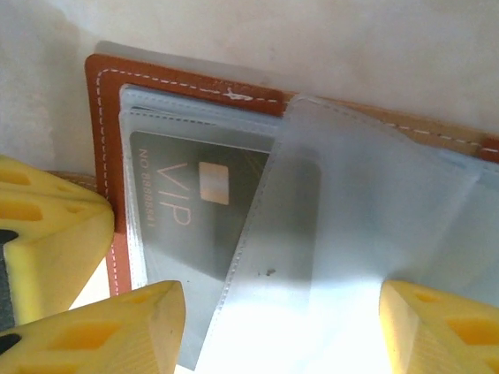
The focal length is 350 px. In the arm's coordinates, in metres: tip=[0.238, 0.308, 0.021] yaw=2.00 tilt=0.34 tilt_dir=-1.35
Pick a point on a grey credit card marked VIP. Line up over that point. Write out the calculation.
Grey credit card marked VIP: at (195, 186)
Spot straight below the gripper: (292, 278)
Error right in the picture ≈ -0.029 m
Error up in the picture ≈ 0.025 m
Picture right, in the arm's axes = (cos(yaw), sin(yaw)) = (cos(2.00), sin(2.00)) = (-0.416, 0.909)
Picture up, in the arm's axes = (-sin(yaw), cos(yaw)) = (-0.909, -0.416)
Move = error right · picture right + error up · picture up = -0.029 · (-0.416, 0.909) + 0.025 · (-0.909, -0.416) = (-0.011, -0.037) m
Goal = tip + move = (0.238, 0.308) + (-0.011, -0.037) = (0.227, 0.271) m
Distance to move = √((-0.011)² + (-0.037)²) = 0.039 m
Lined up before moving (within 0.02 m)? 0.039 ≥ 0.02, so no
